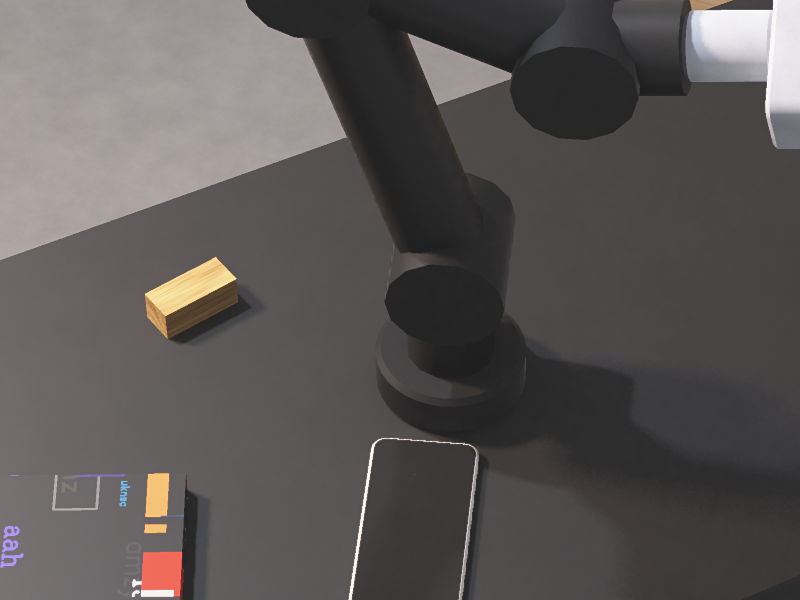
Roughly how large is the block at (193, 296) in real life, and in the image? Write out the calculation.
Actual size ≈ 6.8 cm
Opposite edges: (150, 319), (232, 276)
Apparent size = √((232 - 150)² + (319 - 276)²) = 93 px
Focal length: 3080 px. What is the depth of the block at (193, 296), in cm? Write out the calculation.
Depth = focal length × actual size / apparent size = 3080 × 6.8 / 93 = 225.2 cm
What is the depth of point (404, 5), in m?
1.92
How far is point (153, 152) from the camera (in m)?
3.65
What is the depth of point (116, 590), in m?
2.06
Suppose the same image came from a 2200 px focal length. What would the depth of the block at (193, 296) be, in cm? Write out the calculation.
Depth = focal length × actual size / apparent size = 2200 × 6.8 / 93 = 160.9 cm
